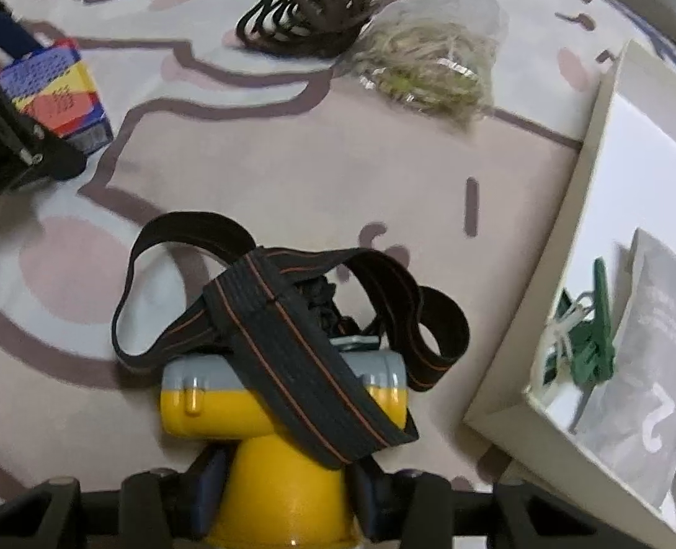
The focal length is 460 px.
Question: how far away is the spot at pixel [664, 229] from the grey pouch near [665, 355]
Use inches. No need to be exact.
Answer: approx. 4 inches

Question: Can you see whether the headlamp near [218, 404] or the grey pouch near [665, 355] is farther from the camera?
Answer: the grey pouch

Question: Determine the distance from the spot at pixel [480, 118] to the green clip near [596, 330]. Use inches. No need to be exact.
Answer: approx. 5 inches

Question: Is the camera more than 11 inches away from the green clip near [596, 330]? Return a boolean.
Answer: false

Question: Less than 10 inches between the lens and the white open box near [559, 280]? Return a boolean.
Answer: true

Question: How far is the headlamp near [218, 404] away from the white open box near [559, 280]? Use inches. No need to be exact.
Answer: approx. 5 inches

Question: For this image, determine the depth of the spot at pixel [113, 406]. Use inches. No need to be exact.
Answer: approx. 6 inches

